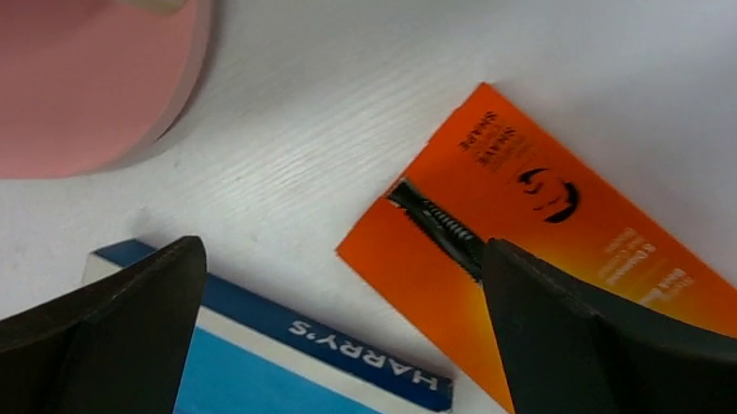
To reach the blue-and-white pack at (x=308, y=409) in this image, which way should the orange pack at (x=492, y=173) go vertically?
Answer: down
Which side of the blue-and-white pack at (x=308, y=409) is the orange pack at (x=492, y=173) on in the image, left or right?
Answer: right
